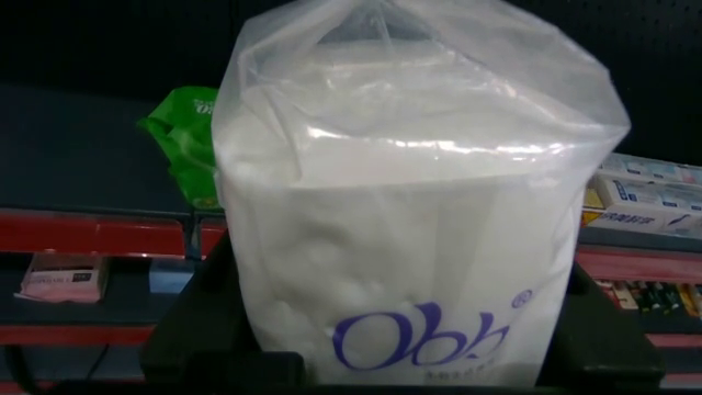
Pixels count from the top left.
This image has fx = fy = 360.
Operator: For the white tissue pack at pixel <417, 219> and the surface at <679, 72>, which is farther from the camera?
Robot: Probably the surface at <679, 72>.
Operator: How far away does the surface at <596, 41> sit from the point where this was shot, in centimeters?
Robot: 52.9 cm or so.
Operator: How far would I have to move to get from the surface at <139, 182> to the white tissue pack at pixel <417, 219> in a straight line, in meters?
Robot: That's roughly 0.354 m.
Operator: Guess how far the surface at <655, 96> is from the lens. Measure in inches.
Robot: Estimated at 23.7 in.
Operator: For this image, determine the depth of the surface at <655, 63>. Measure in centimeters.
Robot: About 55.9 cm from the camera.
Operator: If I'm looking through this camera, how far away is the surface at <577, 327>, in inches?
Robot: It's about 3.0 in away.
